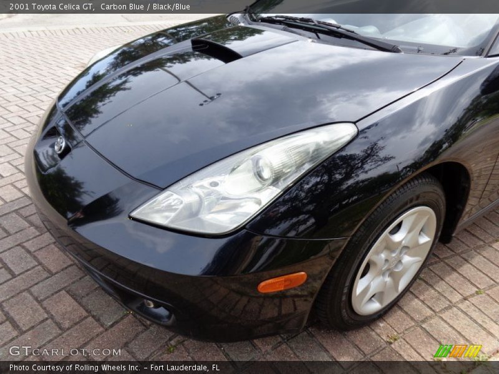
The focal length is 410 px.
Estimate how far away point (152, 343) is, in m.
1.875
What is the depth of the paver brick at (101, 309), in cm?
202.9
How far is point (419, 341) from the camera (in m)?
1.926
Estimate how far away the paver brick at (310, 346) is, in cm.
187.1
